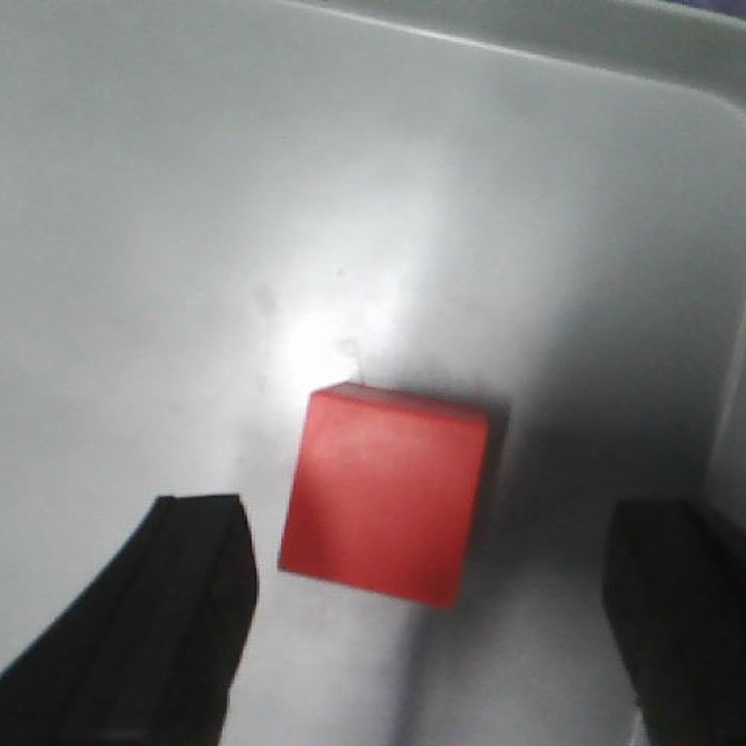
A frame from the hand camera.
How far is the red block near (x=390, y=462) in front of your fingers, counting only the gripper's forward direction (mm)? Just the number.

30

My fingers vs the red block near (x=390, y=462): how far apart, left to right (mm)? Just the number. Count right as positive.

-5

